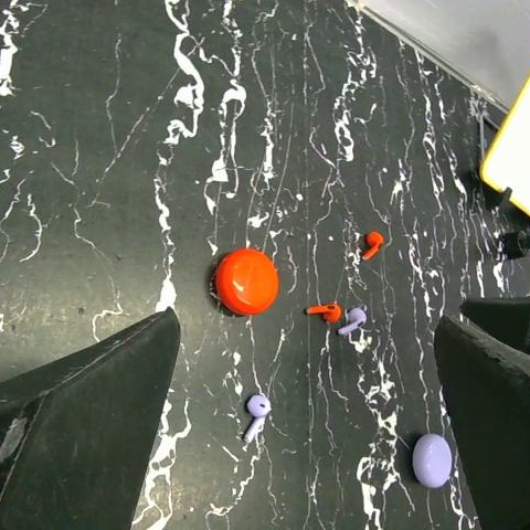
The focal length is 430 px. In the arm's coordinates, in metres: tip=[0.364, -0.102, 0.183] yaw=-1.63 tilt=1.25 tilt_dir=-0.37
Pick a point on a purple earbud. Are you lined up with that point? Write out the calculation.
Purple earbud: at (351, 321)
Going straight down, the gripper lands at: (130, 348)
Offset right in the image ≈ 0.193 m
Offset up in the image ≈ 0.033 m
Image right, in the arm's axes = (cos(yaw), sin(yaw)) = (cos(-1.63), sin(-1.63)) = (-0.059, -0.998)
Image up, in the arm's axes = (-sin(yaw), cos(yaw)) = (0.998, -0.059)
Move = offset right * image right + offset up * image up = 0.193 * (-0.059, -0.998) + 0.033 * (0.998, -0.059) = (0.022, -0.195) m
Target = tip + move = (0.364, -0.102) + (0.022, -0.195) = (0.386, -0.297) m
Distance to move = sqrt(0.022^2 + (-0.195)^2) = 0.196 m
Lined up (within 0.02 m)? 0.196 >= 0.02, so no
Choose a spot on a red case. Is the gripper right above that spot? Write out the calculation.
Red case: at (246, 281)
Going straight down, the gripper lands at: (130, 348)
Offset right in the image ≈ 0.069 m
Offset up in the image ≈ 0.050 m
Image right, in the arm's axes = (cos(yaw), sin(yaw)) = (cos(-1.63), sin(-1.63)) = (-0.059, -0.998)
Image up, in the arm's axes = (-sin(yaw), cos(yaw)) = (0.998, -0.059)
Move = offset right * image right + offset up * image up = 0.069 * (-0.059, -0.998) + 0.050 * (0.998, -0.059) = (0.046, -0.072) m
Target = tip + move = (0.364, -0.102) + (0.046, -0.072) = (0.410, -0.174) m
Distance to move = sqrt(0.046^2 + (-0.072)^2) = 0.085 m
Lined up (within 0.02 m)? 0.085 >= 0.02, so no
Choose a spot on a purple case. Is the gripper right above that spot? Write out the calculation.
Purple case: at (432, 459)
Going straight down, the gripper lands at: (130, 348)
Offset right in the image ≈ 0.289 m
Offset up in the image ≈ -0.093 m
Image right, in the arm's axes = (cos(yaw), sin(yaw)) = (cos(-1.63), sin(-1.63)) = (-0.059, -0.998)
Image up, in the arm's axes = (-sin(yaw), cos(yaw)) = (0.998, -0.059)
Move = offset right * image right + offset up * image up = 0.289 * (-0.059, -0.998) + (-0.093) * (0.998, -0.059) = (-0.110, -0.283) m
Target = tip + move = (0.364, -0.102) + (-0.110, -0.283) = (0.254, -0.385) m
Distance to move = sqrt((-0.110)^2 + (-0.283)^2) = 0.304 m
Lined up (within 0.02 m)? 0.304 >= 0.02, so no
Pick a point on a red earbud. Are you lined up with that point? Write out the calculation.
Red earbud: at (372, 243)
Going straight down, the gripper lands at: (130, 348)
Offset right in the image ≈ 0.223 m
Offset up in the image ≈ 0.114 m
Image right, in the arm's axes = (cos(yaw), sin(yaw)) = (cos(-1.63), sin(-1.63)) = (-0.059, -0.998)
Image up, in the arm's axes = (-sin(yaw), cos(yaw)) = (0.998, -0.059)
Move = offset right * image right + offset up * image up = 0.223 * (-0.059, -0.998) + 0.114 * (0.998, -0.059) = (0.101, -0.229) m
Target = tip + move = (0.364, -0.102) + (0.101, -0.229) = (0.465, -0.331) m
Distance to move = sqrt(0.101^2 + (-0.229)^2) = 0.250 m
Lined up (within 0.02 m)? 0.250 >= 0.02, so no
